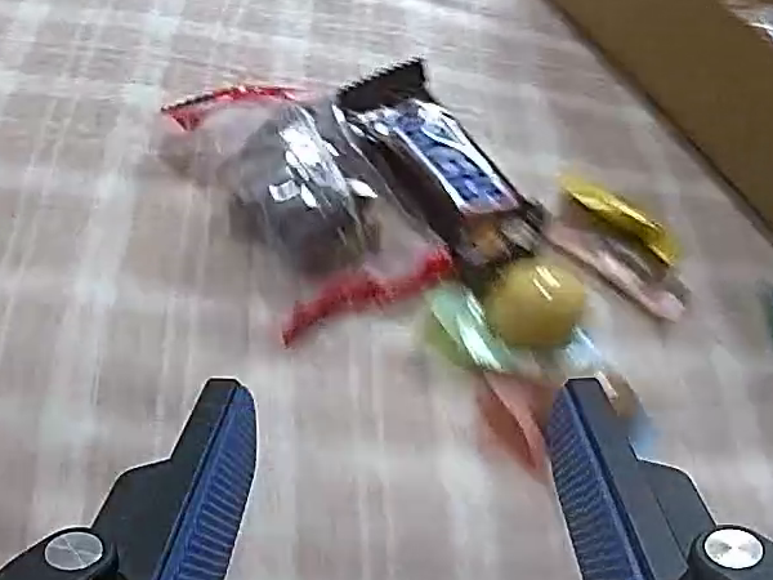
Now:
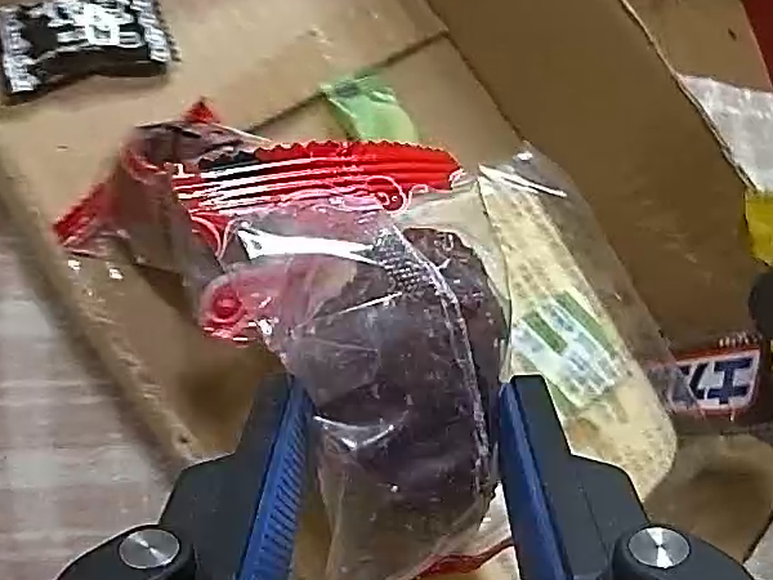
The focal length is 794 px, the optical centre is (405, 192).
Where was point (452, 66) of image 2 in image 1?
out of view
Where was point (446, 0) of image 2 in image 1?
out of view
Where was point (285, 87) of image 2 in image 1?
hidden
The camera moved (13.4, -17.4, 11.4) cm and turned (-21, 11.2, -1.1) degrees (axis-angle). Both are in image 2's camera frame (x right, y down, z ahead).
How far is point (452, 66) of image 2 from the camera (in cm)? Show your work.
In image 1: out of view, so can't triangulate
Estimated depth ≈ 26.9 cm
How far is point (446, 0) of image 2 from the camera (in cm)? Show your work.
In image 1: out of view, so can't triangulate
Estimated depth ≈ 26.7 cm
